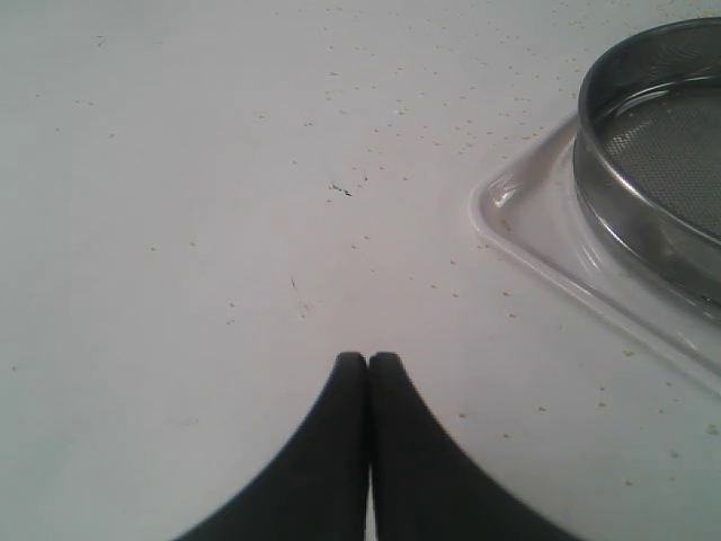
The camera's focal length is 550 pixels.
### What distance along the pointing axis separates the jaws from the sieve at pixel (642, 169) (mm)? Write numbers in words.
Two hundred five millimetres.

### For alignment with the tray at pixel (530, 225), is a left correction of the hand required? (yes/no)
No.

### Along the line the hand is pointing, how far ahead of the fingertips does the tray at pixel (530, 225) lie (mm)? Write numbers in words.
One hundred seventy-eight millimetres.

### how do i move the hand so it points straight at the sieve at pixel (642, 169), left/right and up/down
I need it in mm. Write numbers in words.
Right: one hundred fifty-six millimetres, then up: two millimetres.

